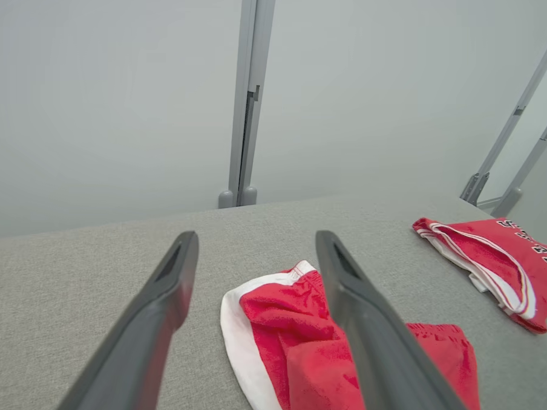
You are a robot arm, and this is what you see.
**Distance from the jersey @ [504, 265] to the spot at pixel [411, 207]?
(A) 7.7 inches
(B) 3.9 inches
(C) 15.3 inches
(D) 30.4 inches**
A

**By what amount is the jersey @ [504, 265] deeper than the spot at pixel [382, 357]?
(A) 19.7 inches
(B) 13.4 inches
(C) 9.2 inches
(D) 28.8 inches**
B

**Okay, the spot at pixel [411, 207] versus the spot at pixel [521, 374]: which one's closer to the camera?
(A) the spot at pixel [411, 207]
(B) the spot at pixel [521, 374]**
B

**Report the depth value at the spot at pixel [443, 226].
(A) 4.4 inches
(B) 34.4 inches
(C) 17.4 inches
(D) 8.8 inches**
C

